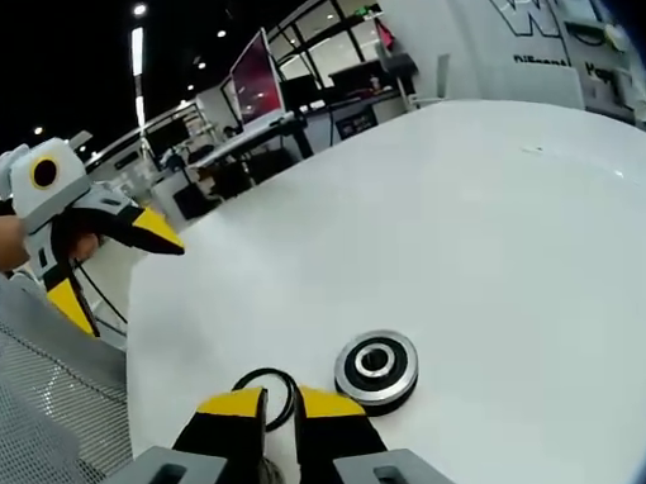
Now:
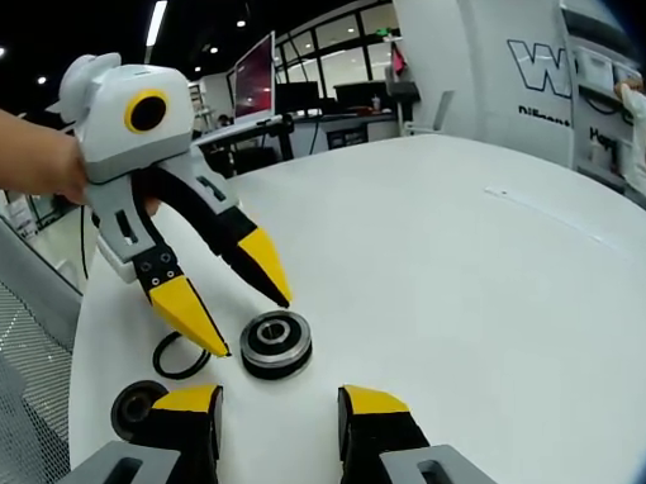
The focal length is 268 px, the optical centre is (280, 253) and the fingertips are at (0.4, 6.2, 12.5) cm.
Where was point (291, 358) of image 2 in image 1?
[401, 391]
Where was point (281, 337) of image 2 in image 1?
[386, 368]
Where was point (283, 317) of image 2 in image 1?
[382, 340]
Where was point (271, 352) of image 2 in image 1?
[376, 388]
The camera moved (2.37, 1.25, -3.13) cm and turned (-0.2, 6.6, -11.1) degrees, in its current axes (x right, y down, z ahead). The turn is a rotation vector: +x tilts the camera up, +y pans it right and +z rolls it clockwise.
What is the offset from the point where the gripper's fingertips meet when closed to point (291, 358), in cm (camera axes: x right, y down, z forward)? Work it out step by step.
Same point in image 1: (401, 391)
Lens distortion: too large to triangulate
Depth by eye: about 13.6 cm
Right of the camera: about 0.6 cm
Down from the camera: about 5.6 cm
From the fingertips = (right, down, depth) - fingertips = (0.6, 5.6, 13.6) - (0.4, 6.2, 12.5) = (0.2, -0.6, 1.1) cm
Is that point where the fingertips would close? maybe
